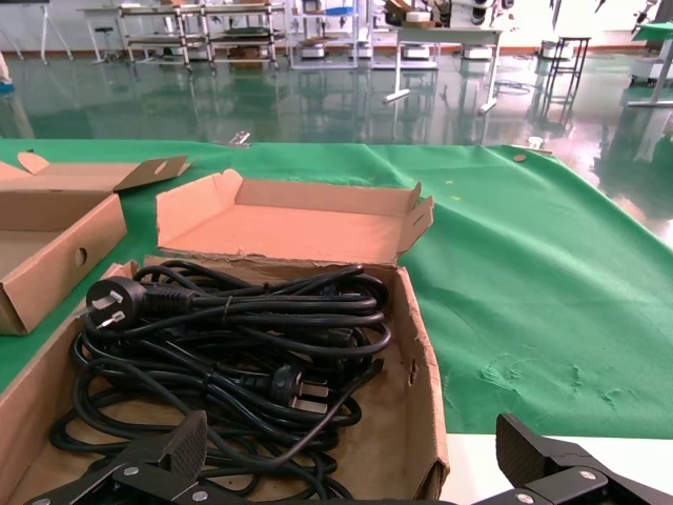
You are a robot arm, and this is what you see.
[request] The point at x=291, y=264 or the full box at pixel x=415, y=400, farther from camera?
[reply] point at x=291, y=264
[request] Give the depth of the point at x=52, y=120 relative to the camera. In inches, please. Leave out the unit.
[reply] 131.9
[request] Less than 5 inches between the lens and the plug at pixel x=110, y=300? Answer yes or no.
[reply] No.
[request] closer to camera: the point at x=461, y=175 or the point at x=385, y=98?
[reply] point at x=461, y=175
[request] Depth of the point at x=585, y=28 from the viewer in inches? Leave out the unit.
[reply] 158.2
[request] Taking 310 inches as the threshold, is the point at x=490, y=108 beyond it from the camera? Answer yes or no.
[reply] No.
